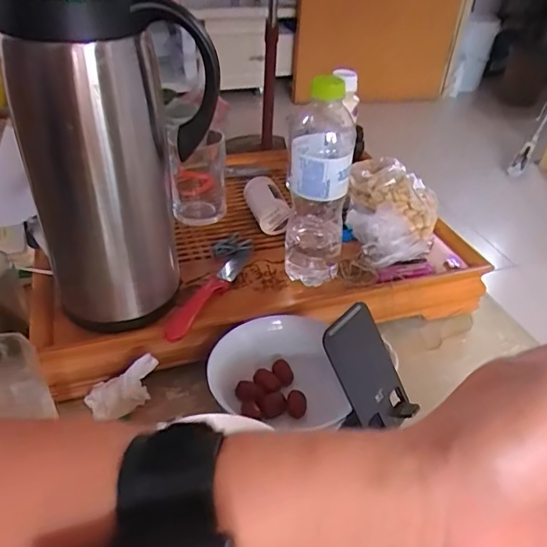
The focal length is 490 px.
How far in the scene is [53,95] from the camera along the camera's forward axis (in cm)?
43.2

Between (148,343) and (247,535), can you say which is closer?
(247,535)

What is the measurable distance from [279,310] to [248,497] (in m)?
0.372

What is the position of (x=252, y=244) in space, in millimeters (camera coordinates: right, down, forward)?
(-28, -38, 649)

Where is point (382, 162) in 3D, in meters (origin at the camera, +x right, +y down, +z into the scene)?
(0.157, -0.160, 0.714)

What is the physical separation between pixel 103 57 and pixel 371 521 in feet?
1.032

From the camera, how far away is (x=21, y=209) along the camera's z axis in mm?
653

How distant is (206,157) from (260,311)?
0.322m

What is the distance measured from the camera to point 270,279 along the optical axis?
58.9cm

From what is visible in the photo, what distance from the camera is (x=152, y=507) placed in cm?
16.8

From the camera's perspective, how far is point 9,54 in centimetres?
37.7

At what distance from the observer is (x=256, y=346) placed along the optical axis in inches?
21.03

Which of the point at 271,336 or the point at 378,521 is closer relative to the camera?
the point at 378,521

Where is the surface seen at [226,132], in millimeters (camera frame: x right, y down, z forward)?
(-187, -567, 1987)

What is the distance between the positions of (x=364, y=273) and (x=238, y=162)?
33.8 centimetres

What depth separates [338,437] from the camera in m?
0.187

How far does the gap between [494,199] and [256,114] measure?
1039 mm

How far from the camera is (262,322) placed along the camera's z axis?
1.742 feet

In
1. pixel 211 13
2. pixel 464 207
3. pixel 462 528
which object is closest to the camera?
pixel 462 528

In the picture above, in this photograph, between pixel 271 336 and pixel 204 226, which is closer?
pixel 271 336

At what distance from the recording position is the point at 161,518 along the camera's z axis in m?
0.164

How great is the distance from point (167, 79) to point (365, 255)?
2000 millimetres

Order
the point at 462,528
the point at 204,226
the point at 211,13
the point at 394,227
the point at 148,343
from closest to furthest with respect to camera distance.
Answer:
the point at 462,528
the point at 148,343
the point at 394,227
the point at 204,226
the point at 211,13
